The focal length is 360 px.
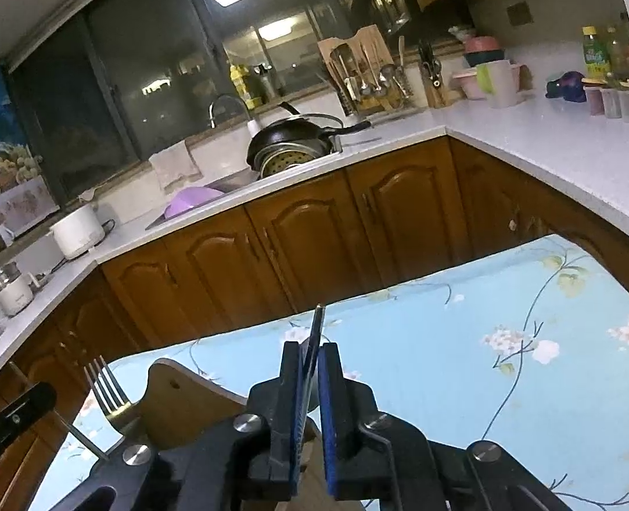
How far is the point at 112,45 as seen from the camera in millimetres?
1514

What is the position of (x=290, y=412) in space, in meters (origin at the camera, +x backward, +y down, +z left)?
(-0.080, 0.038, 0.006)

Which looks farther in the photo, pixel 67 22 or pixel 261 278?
pixel 67 22

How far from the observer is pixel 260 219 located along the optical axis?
119.2 centimetres

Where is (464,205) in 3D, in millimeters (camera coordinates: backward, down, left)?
(-1152, -172, -519)

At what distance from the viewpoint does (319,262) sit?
1257mm

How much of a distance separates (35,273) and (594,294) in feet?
6.46

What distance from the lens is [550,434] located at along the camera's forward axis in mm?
211

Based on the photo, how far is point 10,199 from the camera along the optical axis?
1.45m

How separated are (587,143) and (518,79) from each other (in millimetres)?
874

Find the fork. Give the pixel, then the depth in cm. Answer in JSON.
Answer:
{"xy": [107, 387], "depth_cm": 20.0}

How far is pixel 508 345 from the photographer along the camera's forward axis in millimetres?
311

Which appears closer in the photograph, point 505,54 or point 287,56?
point 505,54

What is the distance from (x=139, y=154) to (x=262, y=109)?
0.80 m

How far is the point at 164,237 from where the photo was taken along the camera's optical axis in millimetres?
1223

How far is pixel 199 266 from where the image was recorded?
4.165 feet

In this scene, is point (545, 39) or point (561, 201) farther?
point (545, 39)

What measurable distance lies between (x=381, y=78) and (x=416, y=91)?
0.21 meters
